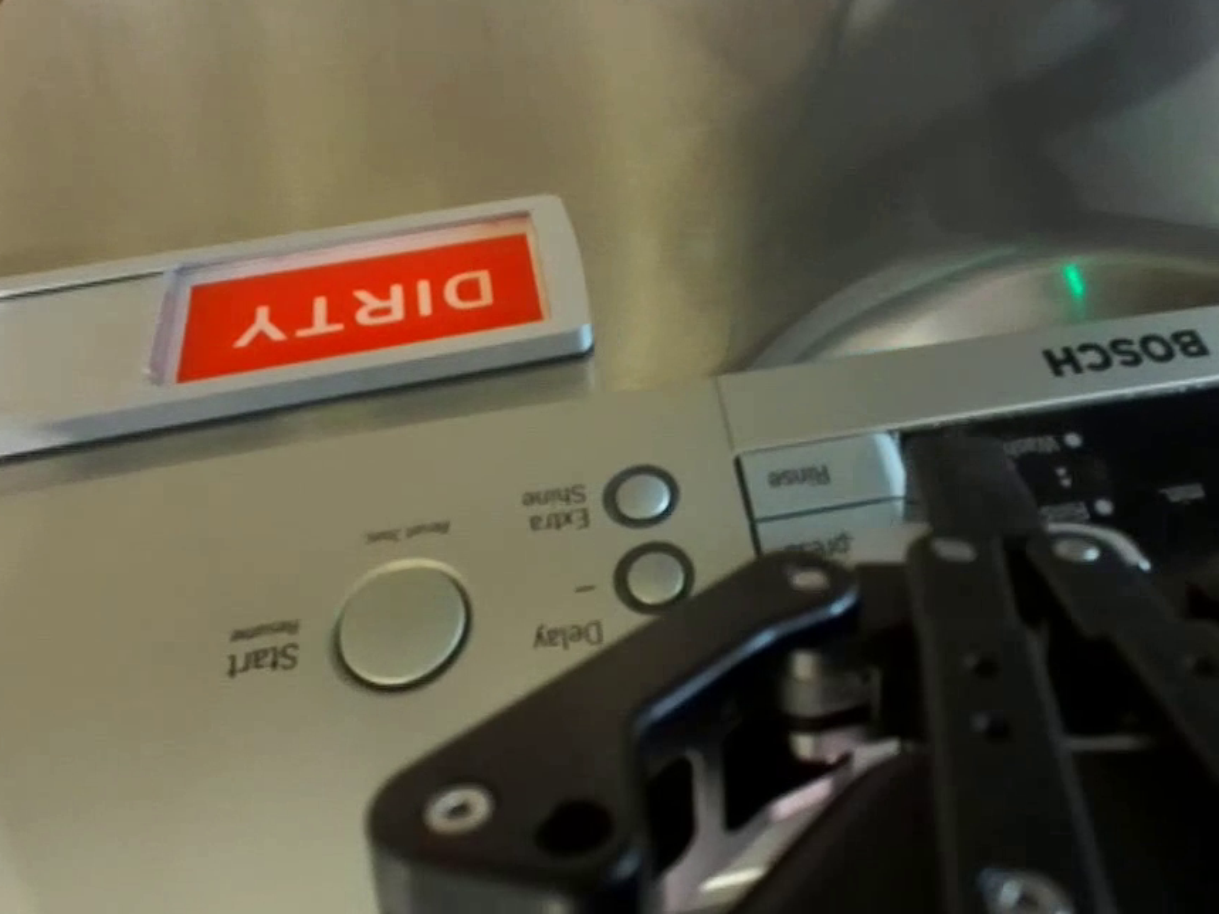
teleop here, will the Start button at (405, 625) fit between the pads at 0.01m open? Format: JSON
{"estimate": false}

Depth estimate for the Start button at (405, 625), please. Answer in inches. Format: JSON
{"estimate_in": 6.7}

